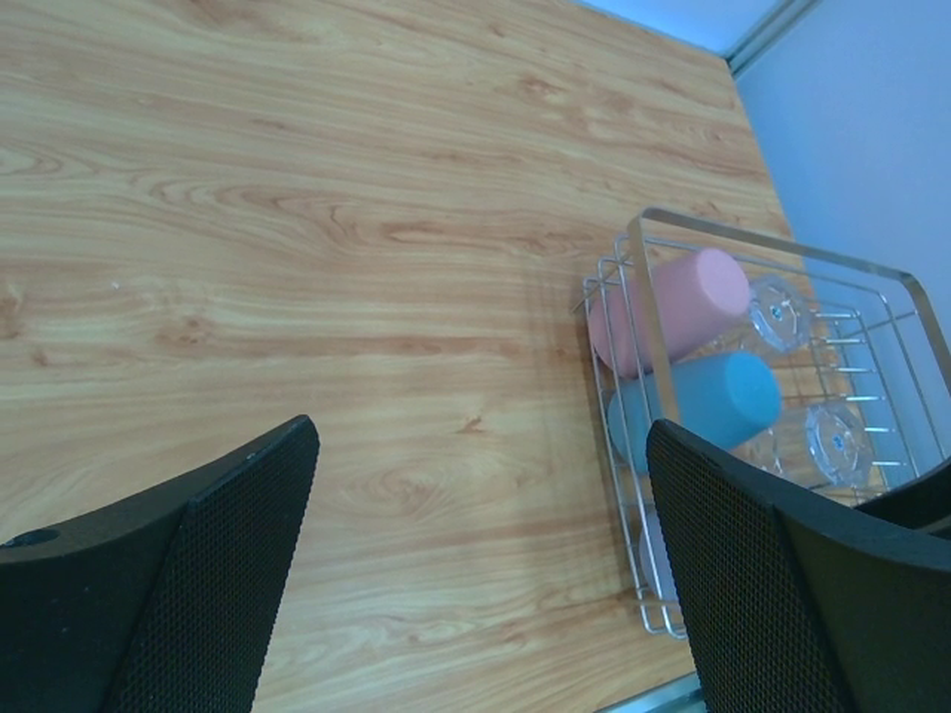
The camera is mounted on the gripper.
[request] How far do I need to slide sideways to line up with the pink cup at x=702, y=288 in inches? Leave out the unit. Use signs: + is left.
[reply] -5.7
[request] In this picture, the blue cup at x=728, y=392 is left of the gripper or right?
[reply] right
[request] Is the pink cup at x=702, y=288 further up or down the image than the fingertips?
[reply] up
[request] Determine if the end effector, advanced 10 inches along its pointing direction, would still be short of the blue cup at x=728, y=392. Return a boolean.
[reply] false
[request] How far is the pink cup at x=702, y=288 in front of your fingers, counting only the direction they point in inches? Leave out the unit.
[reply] 8.2
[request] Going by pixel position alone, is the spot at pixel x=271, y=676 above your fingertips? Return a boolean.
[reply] false
